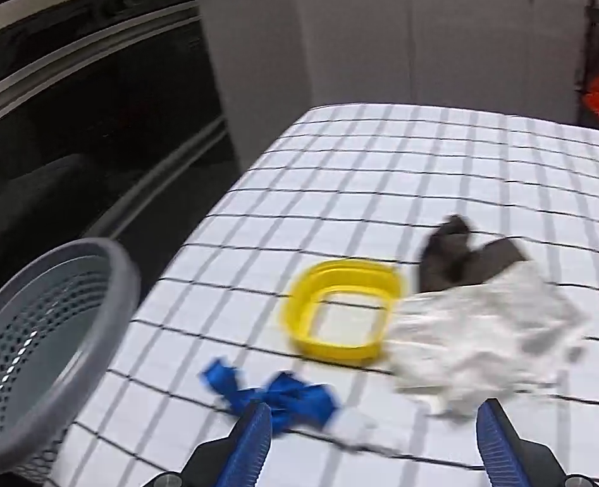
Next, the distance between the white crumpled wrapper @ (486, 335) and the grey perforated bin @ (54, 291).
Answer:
Around 47.1 centimeters
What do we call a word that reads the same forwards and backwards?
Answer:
It is called a palindrome.
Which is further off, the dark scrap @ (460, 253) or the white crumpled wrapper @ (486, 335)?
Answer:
The dark scrap
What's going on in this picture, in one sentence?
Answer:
A gripper's fingers reach over a white surface with dark grid lines, where blue, white and dark crumpled scraps lie around a yellow squarish ring, with a grey perforated basket to the left.
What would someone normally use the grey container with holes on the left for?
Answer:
It would normally be used for holding things such as laundry or waste.
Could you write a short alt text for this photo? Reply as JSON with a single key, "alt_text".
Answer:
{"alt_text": "Crumpled scraps and a yellow ring-shaped object on a white checked surface beside a grey perforated basket"}
